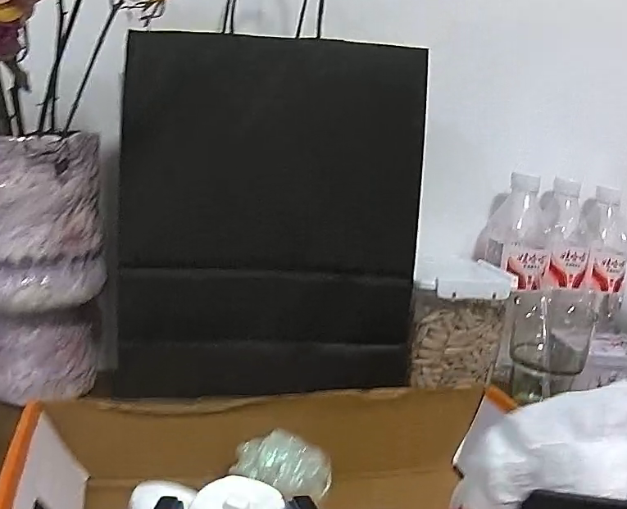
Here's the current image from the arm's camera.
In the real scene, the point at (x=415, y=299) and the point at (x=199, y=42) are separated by 296 millimeters, point to point.
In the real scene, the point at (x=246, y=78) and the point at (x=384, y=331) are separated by 252 millimeters, point to point.
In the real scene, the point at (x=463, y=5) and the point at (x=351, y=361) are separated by 404 millimeters, point to point.
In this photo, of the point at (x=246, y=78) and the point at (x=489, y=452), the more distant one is the point at (x=246, y=78).
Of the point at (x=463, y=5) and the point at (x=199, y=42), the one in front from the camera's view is the point at (x=199, y=42).
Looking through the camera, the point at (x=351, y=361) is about 549 millimeters away.
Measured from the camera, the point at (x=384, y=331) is 551 millimeters away.
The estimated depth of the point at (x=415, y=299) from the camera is 560 millimeters.
